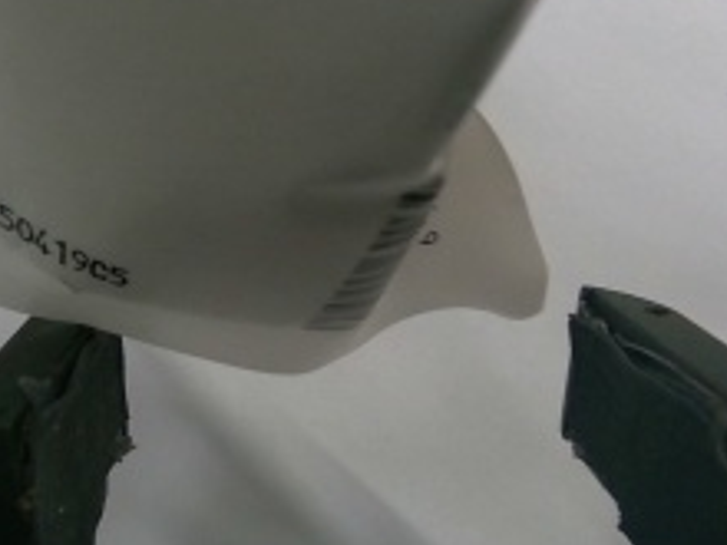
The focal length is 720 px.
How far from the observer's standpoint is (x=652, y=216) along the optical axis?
219mm

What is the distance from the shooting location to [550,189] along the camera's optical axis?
21.6 centimetres

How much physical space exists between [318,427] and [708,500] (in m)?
0.08

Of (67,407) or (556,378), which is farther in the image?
(556,378)

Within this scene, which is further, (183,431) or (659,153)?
(659,153)

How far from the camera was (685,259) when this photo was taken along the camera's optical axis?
0.21 metres

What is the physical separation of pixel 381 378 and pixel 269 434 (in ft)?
0.09

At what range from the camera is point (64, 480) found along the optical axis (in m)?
0.07

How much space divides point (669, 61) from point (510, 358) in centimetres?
18.3

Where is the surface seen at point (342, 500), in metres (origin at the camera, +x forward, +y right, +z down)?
(0.132, -0.004, 0.042)

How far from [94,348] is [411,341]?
0.314 ft

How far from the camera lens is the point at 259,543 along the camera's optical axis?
12.3 cm

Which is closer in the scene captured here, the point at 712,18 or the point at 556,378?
the point at 556,378

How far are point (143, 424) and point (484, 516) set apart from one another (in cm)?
6.7

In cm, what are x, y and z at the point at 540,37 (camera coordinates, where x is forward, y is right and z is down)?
(28.2, 6.6, -8.8)

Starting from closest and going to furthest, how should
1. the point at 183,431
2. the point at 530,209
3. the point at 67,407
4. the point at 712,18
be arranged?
the point at 67,407
the point at 183,431
the point at 530,209
the point at 712,18

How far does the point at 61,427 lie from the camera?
0.219ft

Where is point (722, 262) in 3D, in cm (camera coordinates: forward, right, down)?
(21.1, 9.9, -0.3)

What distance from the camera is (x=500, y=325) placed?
0.569ft

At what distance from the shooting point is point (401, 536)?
5.13 inches

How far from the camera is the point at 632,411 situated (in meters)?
0.08

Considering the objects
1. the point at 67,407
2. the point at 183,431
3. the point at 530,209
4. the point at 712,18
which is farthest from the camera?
the point at 712,18
